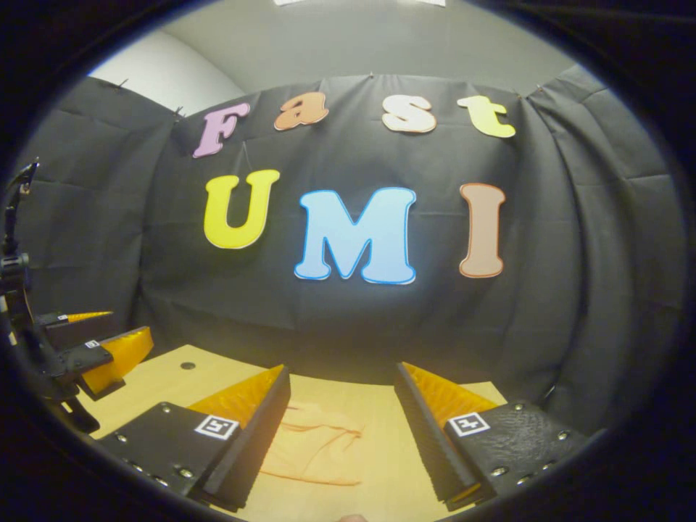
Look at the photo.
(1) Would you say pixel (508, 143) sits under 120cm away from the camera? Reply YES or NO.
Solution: YES
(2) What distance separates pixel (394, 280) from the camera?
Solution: 60.8cm
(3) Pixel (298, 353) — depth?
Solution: 63.5cm
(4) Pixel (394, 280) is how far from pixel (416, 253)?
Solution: 10.2cm
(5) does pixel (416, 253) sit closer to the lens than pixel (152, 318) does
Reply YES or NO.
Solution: YES
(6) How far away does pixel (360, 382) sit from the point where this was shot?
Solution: 60.2cm
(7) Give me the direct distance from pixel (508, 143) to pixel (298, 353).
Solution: 108.1cm
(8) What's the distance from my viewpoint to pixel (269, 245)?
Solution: 69.3cm
